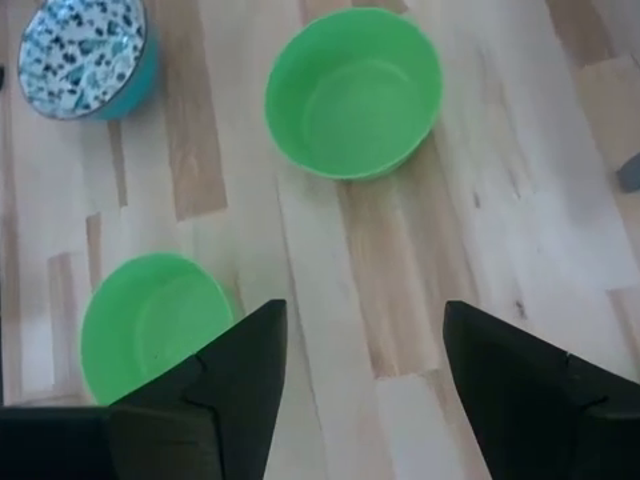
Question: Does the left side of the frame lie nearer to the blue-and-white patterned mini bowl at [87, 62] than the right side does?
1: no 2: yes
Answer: 2: yes

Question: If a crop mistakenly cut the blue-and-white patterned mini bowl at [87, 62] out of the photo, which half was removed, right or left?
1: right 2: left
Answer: 2: left

